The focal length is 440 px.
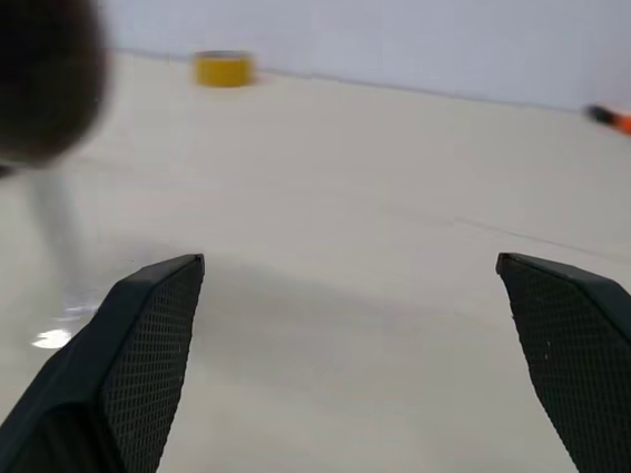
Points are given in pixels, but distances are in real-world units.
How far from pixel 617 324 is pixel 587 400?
0.015 meters

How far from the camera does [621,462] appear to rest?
6.5 cm

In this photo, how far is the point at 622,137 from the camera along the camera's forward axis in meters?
0.533

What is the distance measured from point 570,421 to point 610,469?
0.034ft

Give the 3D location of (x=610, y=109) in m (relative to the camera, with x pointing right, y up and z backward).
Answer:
(0.381, 0.164, -0.566)

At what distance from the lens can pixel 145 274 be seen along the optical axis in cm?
8.0

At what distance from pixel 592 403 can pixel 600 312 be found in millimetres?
15

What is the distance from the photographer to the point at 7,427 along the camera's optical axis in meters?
0.054

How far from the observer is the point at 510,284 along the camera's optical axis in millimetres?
99

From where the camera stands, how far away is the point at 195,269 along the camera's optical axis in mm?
97

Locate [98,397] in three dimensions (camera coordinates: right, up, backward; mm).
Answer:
(-28, -21, -56)

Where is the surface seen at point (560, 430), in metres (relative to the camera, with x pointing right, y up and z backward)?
(0.044, -0.035, -0.080)

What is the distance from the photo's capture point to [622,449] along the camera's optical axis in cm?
6.5

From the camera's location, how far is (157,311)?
0.073 meters

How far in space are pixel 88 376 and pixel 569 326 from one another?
0.251 feet

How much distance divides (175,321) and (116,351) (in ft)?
0.070

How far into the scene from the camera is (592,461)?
7.1 cm
